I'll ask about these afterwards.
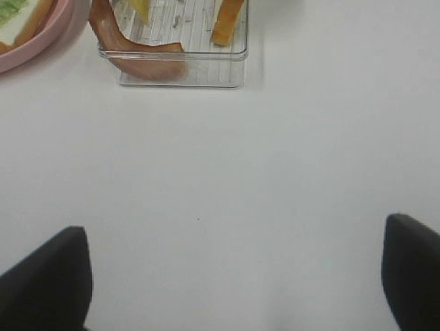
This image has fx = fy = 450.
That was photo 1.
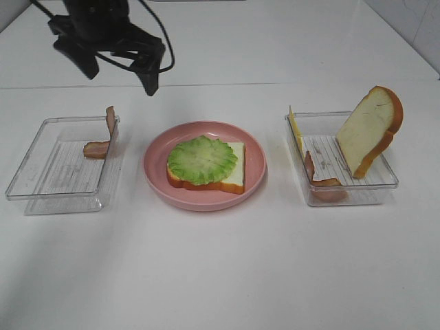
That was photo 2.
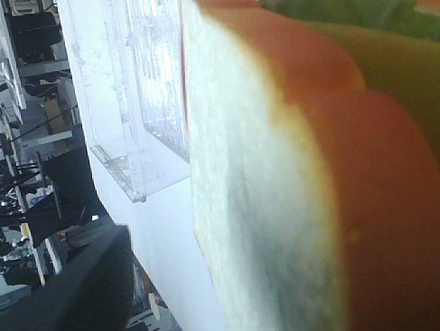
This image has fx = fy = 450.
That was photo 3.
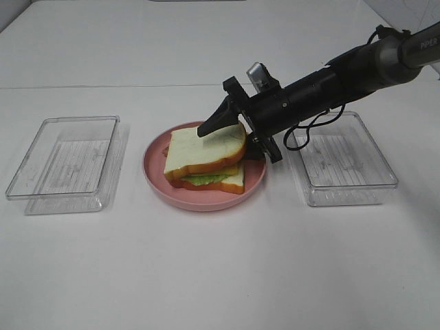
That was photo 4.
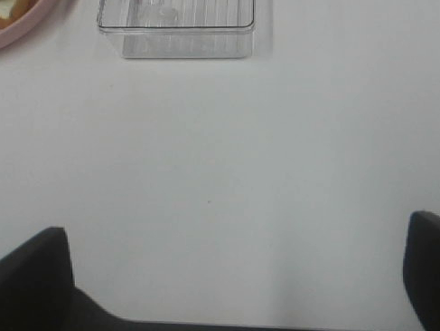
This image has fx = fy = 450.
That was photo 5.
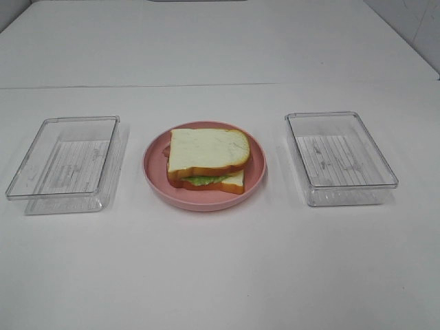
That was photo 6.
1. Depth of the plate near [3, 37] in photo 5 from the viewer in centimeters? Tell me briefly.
Roughly 40.7 cm.
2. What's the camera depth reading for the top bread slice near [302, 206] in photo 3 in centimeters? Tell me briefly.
Somewhere near 6.9 cm.
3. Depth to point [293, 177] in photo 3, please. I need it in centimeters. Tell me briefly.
About 7.1 cm from the camera.
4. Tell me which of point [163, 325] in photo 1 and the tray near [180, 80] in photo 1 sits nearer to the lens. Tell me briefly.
point [163, 325] in photo 1
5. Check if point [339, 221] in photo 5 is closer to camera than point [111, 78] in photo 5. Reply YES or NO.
YES
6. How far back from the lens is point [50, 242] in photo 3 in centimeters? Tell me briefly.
255.1 cm, roughly.
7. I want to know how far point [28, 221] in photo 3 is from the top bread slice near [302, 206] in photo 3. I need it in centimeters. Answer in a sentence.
I'd say 255.5 cm.
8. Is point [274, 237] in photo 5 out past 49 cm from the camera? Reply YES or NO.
NO
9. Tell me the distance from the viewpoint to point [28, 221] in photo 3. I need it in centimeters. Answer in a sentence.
It's roughly 240.3 cm from the lens.
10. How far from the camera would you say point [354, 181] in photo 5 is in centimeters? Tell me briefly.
Roughly 35.8 cm from the viewpoint.
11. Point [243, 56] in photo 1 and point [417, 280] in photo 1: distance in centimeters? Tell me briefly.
Roughly 30.5 cm in a straight line.
